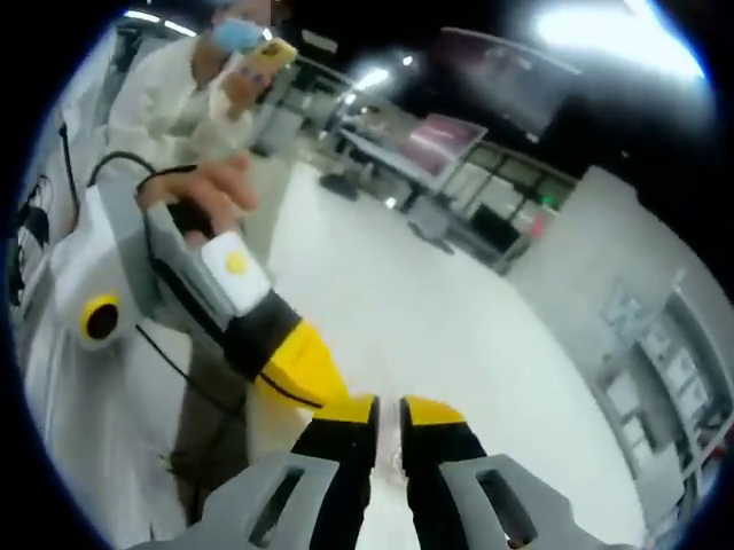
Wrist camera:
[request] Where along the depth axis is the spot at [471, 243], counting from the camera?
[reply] about 2474 mm
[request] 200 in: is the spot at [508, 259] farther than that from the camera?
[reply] no
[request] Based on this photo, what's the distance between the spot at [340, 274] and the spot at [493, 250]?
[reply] about 2698 mm
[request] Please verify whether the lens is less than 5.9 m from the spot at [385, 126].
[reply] yes
